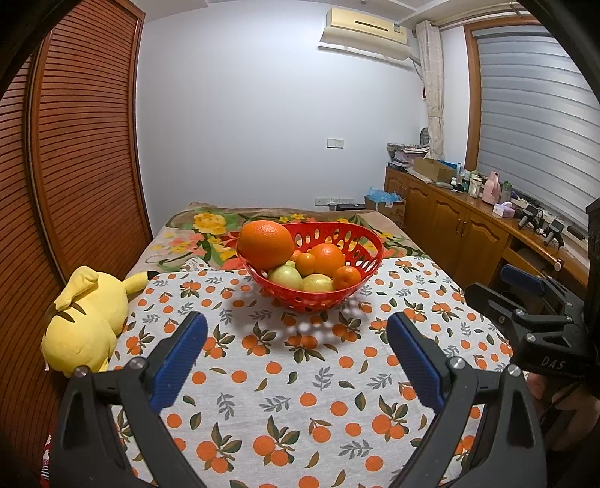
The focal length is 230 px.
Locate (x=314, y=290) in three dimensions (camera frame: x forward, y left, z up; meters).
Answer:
(0.351, -0.026, -0.063)

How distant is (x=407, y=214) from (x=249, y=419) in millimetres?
2084

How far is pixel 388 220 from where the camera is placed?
149.1cm

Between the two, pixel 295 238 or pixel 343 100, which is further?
pixel 343 100

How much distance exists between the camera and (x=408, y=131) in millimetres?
2048

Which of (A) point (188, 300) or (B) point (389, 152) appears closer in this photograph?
(A) point (188, 300)

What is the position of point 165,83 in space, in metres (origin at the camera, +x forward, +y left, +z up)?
(1.461, 1.232, 1.544)

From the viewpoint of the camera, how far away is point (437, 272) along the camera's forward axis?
0.477m

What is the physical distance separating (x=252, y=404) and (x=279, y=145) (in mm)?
2122

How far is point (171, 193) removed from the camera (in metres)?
2.037

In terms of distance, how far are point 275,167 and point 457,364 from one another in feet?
7.284

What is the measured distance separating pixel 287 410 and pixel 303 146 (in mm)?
2158

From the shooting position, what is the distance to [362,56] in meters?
1.600

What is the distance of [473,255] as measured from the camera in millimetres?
1193

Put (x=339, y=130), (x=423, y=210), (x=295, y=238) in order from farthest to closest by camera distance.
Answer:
(x=339, y=130) > (x=423, y=210) > (x=295, y=238)

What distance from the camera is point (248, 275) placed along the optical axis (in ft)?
1.547

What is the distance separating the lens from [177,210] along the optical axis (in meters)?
2.141

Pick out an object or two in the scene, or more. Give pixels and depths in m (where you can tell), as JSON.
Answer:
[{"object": "orange-print cloth", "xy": [293, 383], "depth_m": 0.262}, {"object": "big orange", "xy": [265, 245], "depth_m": 0.333}, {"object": "yellow plush toy", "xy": [86, 319]}, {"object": "floral blanket", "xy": [210, 229], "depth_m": 1.232}, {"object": "slatted wooden wardrobe", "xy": [75, 150]}, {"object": "red perforated fruit basket", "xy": [360, 244]}]
